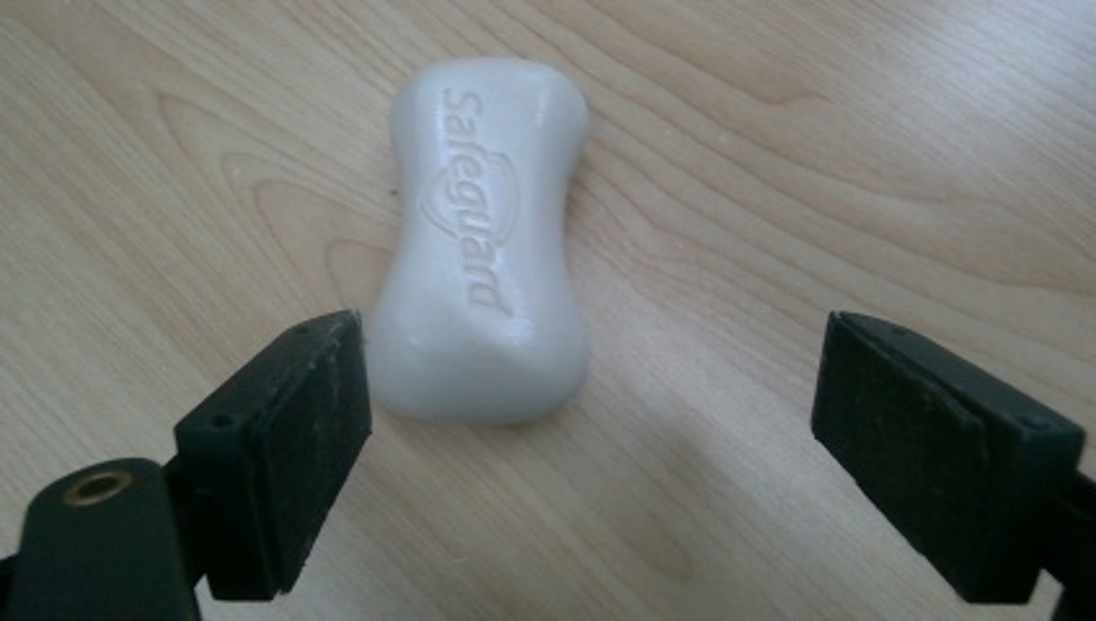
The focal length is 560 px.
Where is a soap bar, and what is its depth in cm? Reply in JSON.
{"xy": [476, 350], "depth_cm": 11.8}
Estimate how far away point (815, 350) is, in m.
0.145
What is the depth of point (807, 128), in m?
0.164
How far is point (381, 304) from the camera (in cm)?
12.4
